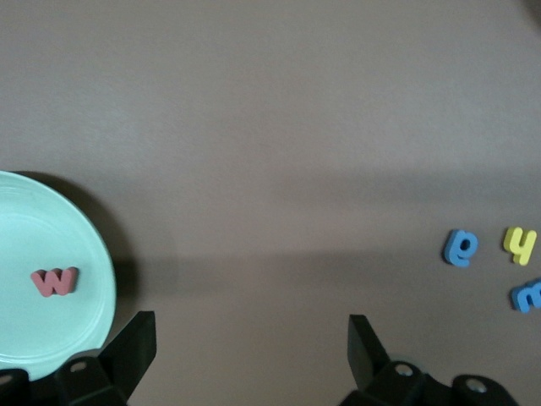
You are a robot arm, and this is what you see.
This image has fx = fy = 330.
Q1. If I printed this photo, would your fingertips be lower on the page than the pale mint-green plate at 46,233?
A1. yes

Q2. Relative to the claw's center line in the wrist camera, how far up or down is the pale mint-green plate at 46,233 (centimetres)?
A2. up: 2.8

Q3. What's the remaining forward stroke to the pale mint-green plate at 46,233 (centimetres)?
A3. 12.7

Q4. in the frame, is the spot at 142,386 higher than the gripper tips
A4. no

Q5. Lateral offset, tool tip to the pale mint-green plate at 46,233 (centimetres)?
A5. left: 19.2

